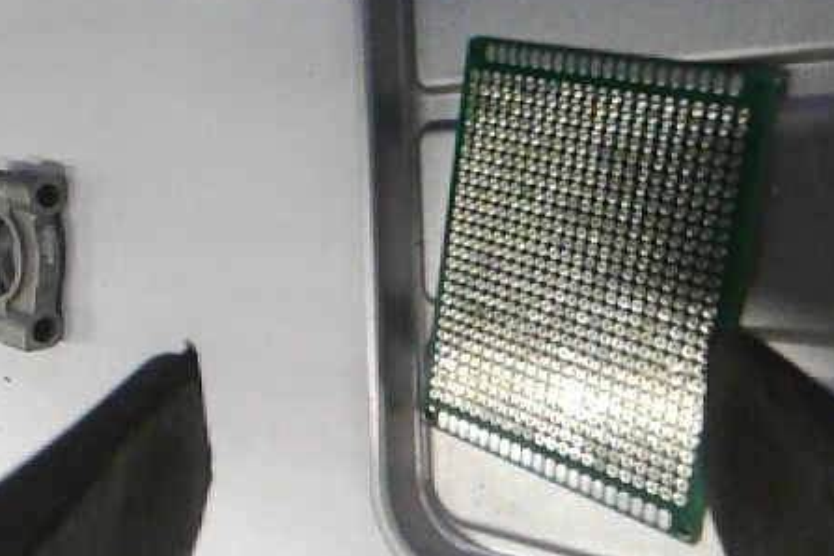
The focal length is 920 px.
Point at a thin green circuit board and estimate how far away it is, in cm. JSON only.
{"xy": [603, 193], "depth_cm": 16.6}
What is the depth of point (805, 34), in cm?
14.6
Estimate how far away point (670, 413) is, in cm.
15.9
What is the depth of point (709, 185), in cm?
15.4
